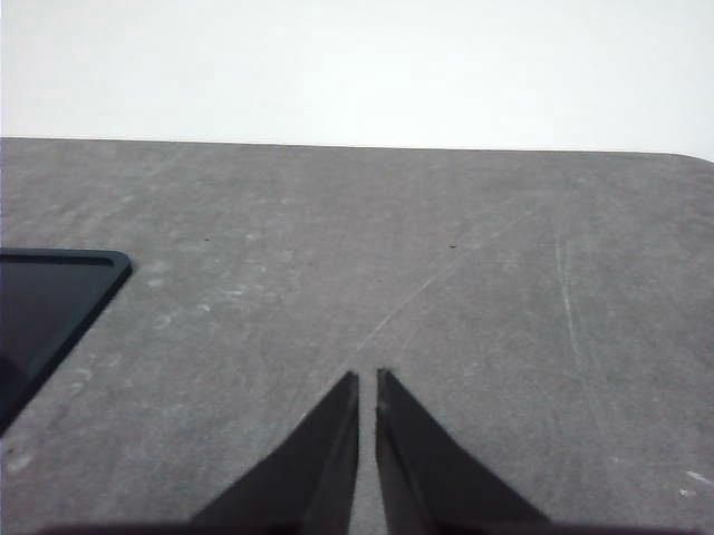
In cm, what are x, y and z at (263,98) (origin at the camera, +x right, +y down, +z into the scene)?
(-14.0, -22.8, 68.8)

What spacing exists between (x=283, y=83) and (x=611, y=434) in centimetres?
57.7

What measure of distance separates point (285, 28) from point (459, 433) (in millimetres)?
559

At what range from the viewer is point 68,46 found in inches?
25.89

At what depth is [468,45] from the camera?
2.129 ft

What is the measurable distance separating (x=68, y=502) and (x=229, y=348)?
123 mm

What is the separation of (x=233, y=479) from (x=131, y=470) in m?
0.052

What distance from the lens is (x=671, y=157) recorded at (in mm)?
708

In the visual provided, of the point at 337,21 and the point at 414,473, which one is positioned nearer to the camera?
the point at 414,473

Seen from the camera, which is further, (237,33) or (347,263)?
(237,33)

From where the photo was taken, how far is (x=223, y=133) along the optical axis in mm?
714

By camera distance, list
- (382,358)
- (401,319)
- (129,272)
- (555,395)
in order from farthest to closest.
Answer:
(129,272)
(401,319)
(382,358)
(555,395)

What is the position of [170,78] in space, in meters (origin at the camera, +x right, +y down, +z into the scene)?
(-0.262, -0.251, 0.677)

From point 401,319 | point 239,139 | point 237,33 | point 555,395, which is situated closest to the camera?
point 555,395

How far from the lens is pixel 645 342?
13.75 inches

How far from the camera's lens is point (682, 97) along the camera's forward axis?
0.678m

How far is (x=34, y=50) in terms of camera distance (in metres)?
0.661

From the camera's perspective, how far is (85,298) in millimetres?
373

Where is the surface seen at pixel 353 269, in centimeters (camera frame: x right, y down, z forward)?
(-1.1, 0.2, 42.6)

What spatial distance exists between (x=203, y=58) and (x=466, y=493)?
70.2 cm

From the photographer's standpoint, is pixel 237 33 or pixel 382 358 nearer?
pixel 382 358

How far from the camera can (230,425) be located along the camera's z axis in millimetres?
280

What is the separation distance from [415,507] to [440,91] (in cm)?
67.0
